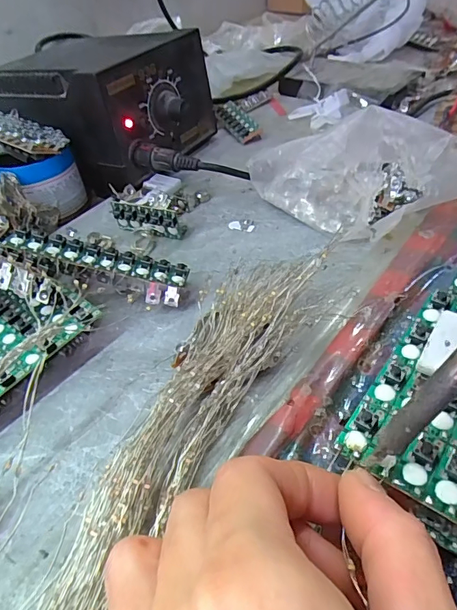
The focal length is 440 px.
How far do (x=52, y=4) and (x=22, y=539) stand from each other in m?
0.523

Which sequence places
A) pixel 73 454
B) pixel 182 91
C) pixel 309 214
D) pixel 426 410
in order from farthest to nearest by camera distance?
pixel 182 91 → pixel 309 214 → pixel 73 454 → pixel 426 410

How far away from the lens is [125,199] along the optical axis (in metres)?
0.316

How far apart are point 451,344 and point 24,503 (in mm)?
167

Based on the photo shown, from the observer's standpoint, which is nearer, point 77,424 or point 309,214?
point 77,424

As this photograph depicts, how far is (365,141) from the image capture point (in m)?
0.275

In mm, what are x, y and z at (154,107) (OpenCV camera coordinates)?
(-54, -142, 319)

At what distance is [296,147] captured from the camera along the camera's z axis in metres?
0.295

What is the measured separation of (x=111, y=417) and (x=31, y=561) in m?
0.059

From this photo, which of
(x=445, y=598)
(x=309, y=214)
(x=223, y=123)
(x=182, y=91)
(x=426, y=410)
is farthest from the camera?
(x=223, y=123)

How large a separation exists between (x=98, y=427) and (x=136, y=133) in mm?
214

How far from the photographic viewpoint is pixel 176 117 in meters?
0.324

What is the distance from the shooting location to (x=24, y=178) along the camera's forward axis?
29.0 cm

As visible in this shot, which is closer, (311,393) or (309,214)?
(311,393)

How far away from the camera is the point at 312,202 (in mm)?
289

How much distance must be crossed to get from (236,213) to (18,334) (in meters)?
0.159

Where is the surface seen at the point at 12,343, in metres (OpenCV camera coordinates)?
(-0.101, 0.018, 0.203)

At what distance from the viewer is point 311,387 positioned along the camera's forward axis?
0.609 feet

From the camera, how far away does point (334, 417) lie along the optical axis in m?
0.179

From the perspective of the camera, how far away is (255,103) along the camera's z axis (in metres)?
0.426

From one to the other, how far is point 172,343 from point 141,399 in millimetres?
34

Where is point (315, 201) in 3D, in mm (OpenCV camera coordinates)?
(57, -68, 291)

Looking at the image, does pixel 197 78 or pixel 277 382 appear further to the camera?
pixel 197 78
